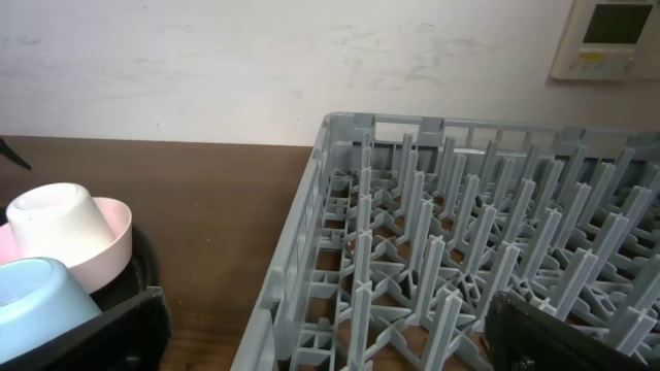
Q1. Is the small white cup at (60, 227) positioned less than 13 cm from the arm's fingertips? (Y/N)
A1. N

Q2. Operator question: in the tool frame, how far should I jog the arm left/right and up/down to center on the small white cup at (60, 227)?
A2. left: 22.4 cm, down: 7.7 cm

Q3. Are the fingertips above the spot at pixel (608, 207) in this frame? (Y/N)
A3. N

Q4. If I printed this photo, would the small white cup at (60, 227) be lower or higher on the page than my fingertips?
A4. higher

